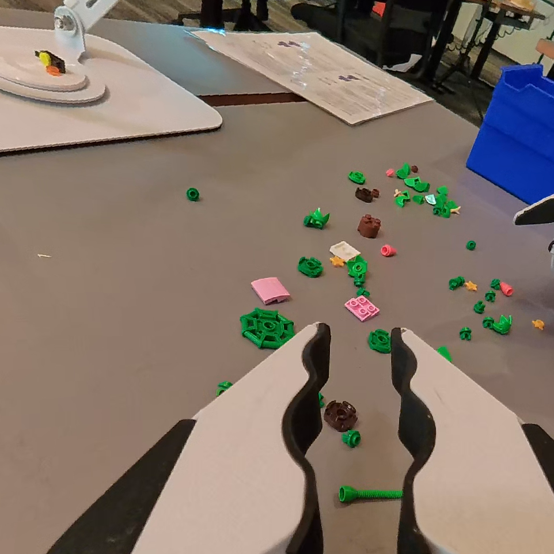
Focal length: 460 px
In the actual world, the surface at [516, 530] is how far from the surface at [201, 93]?
A) 49 centimeters
B) 27 centimeters
A
Does the surface at [516, 530] sit beyond the 3.2 centimeters mark from the camera?
A) Yes
B) No
A
What's the depth of the surface at [12, 277] in this frame?
A) 16 centimeters
B) 25 centimeters
C) 11 centimeters
D) 7 centimeters
B
What depth does the camera see the surface at [180, 393] at?
A) 13 centimeters
B) 21 centimeters
B
The surface at [201, 93] vs the surface at [149, 514]: is the first one nearer the camera?
A) No
B) Yes
A
